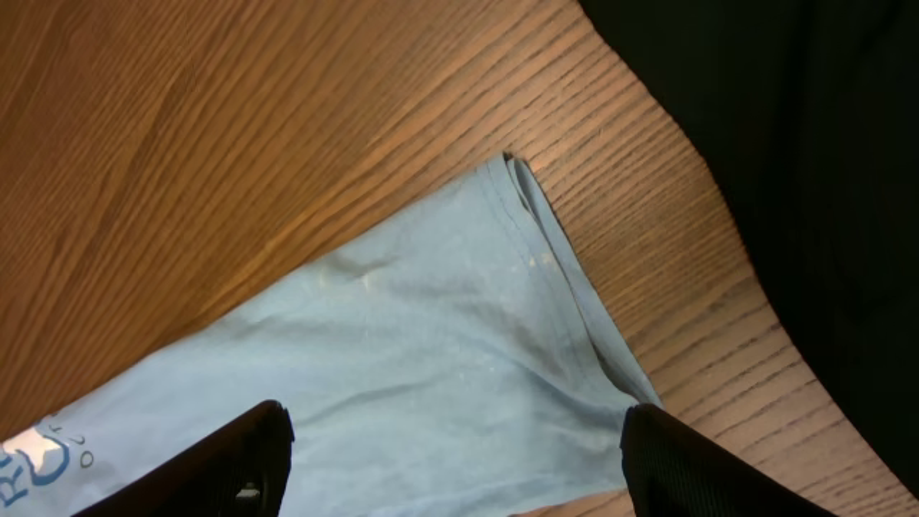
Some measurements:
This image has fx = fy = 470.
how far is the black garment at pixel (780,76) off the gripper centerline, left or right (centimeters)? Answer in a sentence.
The side-to-side move that centers the gripper on the black garment at pixel (780,76) is 13.3 cm to the right.
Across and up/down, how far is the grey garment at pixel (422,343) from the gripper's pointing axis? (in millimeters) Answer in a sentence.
To line the gripper up with the grey garment at pixel (422,343) in its own frame, it should move 20 mm to the left and 83 mm down.
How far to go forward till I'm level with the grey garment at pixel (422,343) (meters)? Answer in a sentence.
The fingertips would draw level with the grey garment at pixel (422,343) after a forward move of 0.148 m.
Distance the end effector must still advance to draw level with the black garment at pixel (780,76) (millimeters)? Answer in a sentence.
The gripper's remaining advance to be level with the black garment at pixel (780,76) is 133 mm.
